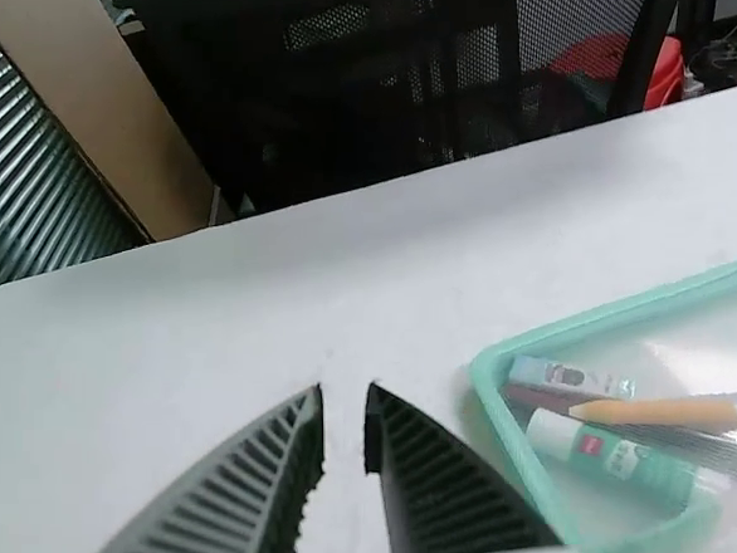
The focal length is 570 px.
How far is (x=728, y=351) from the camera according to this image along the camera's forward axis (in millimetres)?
287

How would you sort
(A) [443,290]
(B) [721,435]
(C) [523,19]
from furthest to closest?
(C) [523,19] > (A) [443,290] > (B) [721,435]

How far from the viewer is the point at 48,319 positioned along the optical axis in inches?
18.82

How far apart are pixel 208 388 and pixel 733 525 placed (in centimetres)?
28.5

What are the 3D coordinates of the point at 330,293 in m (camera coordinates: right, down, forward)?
(-0.027, 0.012, 0.395)

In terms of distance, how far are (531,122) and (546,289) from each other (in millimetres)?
415

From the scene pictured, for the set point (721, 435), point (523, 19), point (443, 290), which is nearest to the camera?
point (721, 435)

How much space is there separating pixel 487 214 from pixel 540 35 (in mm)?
313

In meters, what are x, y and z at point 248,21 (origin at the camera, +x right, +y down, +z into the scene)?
(-0.118, -0.250, 0.565)

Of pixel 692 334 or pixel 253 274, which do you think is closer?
pixel 692 334

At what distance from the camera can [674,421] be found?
0.266 meters

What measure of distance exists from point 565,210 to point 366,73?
0.333m

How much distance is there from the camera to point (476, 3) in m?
0.571

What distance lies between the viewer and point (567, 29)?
611mm

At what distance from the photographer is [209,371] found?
1.223 feet

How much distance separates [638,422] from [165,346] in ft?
1.002

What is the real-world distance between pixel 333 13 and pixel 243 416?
16.06 inches

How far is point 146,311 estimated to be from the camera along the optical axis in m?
0.443

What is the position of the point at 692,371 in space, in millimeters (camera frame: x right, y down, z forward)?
(161, 47, 285)

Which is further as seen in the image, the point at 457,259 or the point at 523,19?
the point at 523,19

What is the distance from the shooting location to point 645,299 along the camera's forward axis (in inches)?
12.42

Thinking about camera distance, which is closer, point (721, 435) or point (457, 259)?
point (721, 435)

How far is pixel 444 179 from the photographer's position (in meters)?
0.453
